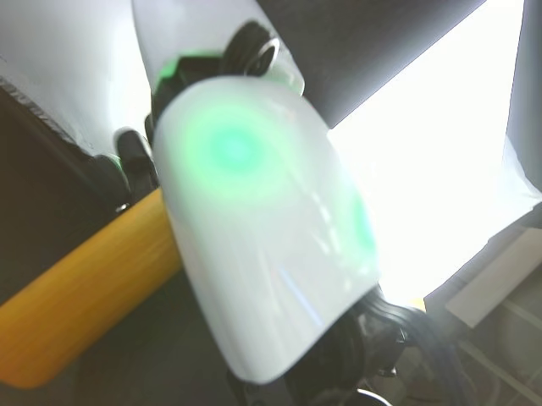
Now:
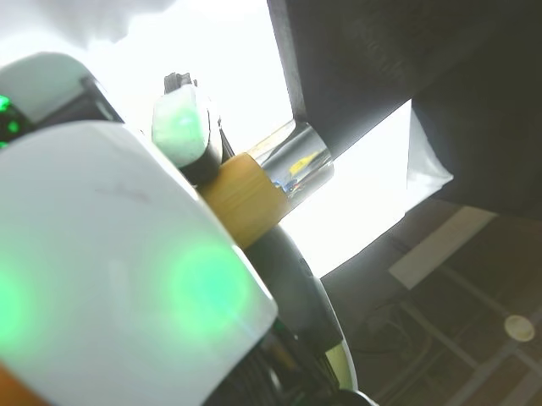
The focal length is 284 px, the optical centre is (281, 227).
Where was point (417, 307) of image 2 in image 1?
[481, 348]
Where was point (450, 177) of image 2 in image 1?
[540, 197]
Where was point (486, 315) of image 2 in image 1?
out of view
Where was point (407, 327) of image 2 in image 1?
[473, 372]
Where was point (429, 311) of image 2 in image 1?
[497, 353]
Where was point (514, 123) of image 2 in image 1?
out of view
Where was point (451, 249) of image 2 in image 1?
[514, 281]
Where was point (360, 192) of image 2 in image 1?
[448, 216]
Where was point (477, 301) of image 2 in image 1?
out of view
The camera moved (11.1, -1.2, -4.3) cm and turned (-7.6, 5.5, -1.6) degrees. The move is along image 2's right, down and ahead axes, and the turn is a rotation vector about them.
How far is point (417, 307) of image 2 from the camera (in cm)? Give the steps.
Match in image 1: (481, 348)
Lens distortion: too large to triangulate
Depth ≈ 198.1 cm
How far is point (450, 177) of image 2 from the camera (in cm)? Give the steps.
Match in image 1: (540, 197)
Lens distortion: too large to triangulate
Depth ≈ 71.2 cm
